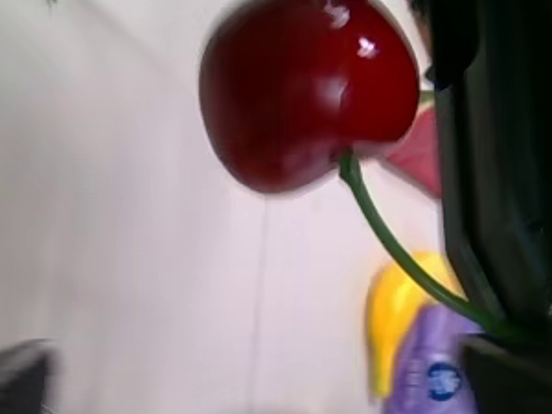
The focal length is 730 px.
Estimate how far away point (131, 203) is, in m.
0.29
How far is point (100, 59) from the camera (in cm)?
28.7
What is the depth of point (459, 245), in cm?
10.3
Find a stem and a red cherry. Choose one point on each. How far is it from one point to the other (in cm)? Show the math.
Stem: pixel (495, 328), depth ≈ 9.6 cm
Red cherry: pixel (308, 70), depth ≈ 10.2 cm
Offset across the image ≈ 4.4 cm
Depth offset = 10.2 − 9.6 = 0.6 cm
Straight-line distance = √(offset across the image² + depth offset²) = √(4.4² + 0.6²) = 4.4 cm
